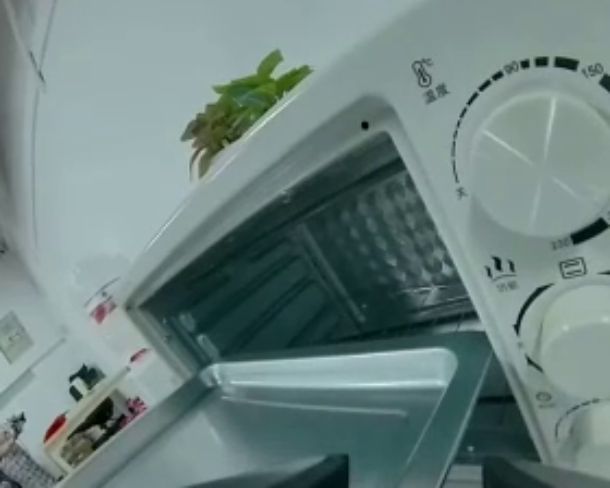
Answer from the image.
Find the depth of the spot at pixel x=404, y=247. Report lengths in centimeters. The spot at pixel x=404, y=247 sits about 41 centimeters away.
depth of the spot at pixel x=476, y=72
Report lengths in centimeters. Roughly 7 centimeters from the viewpoint.
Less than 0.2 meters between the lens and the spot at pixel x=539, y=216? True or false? True.
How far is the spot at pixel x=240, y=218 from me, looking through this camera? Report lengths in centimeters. About 17 centimeters from the camera.
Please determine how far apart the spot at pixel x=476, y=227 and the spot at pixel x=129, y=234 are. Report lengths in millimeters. About 1478 millimeters, straight-line.
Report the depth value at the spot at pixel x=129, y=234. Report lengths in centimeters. I'd say 136 centimeters.
